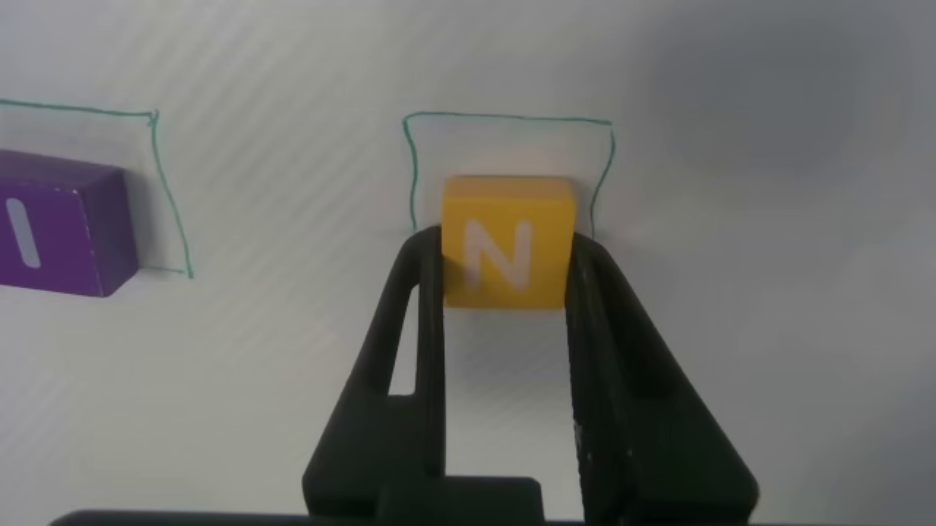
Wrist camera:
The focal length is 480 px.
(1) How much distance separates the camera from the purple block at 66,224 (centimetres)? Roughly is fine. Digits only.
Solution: 11
